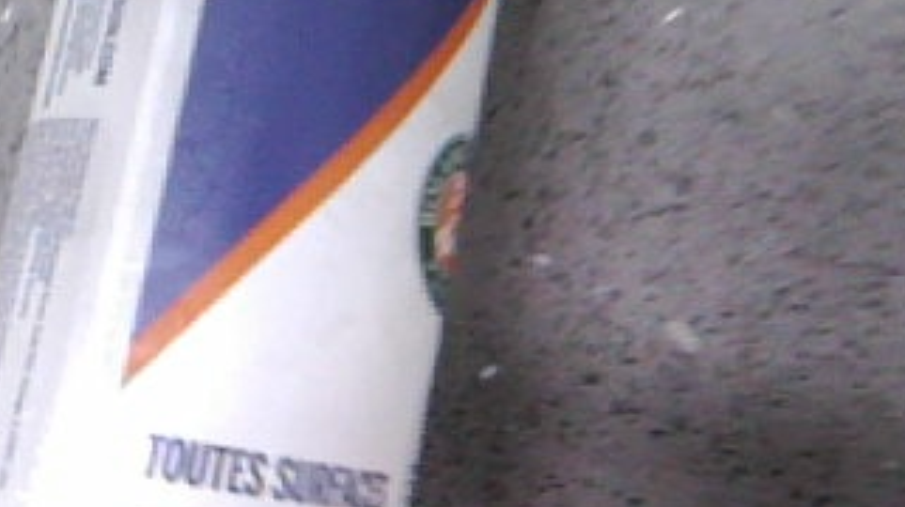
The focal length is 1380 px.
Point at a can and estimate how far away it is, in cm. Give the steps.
Location: (207, 356)
Edge pixels: (2, 245), (438, 323)
Apparent span = √((438 - 2)² + (323 - 245)²) = 443 px
Real span ≈ 6.9 cm
Distance from the camera = focal length × real span / apparent span = 1380 × 6.9 / 443 = 21.5 cm
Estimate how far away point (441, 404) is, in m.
0.268
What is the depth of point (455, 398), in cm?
26.7
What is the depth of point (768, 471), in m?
0.261
